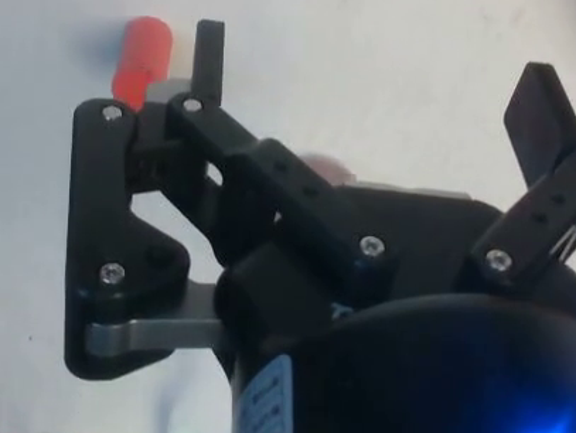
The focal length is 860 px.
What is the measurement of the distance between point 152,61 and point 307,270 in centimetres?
34.7

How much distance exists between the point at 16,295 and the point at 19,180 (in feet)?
0.387

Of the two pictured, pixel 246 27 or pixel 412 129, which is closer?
pixel 246 27

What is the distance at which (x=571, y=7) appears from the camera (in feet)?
1.647

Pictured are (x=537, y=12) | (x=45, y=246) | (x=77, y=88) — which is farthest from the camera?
(x=45, y=246)

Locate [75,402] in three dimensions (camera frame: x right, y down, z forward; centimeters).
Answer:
(-18.6, 16.3, 75.4)

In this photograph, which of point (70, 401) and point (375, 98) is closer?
point (375, 98)

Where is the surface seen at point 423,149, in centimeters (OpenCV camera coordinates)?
(8.9, -4.4, 57.0)

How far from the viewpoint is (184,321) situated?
0.475 feet

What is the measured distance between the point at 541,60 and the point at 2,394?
1.709 feet

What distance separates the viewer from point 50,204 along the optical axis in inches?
23.71

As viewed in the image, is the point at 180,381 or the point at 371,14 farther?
the point at 180,381

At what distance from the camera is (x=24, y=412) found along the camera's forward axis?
76.5 cm

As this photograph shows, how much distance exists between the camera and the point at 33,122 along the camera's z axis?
55.5cm

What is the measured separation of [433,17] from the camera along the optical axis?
50.5 centimetres

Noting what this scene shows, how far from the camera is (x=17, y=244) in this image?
62.9 cm

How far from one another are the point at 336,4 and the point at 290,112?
0.080m

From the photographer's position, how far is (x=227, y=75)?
53.1cm

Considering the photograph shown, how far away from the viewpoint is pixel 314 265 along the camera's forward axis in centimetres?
14.3

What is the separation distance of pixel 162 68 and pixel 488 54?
0.645ft

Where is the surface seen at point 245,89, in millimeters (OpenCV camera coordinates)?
(-27, -80, 538)

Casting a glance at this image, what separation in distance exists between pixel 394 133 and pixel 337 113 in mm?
40

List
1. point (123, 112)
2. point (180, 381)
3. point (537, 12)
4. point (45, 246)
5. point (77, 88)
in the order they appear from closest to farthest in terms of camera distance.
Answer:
point (123, 112) → point (537, 12) → point (77, 88) → point (45, 246) → point (180, 381)
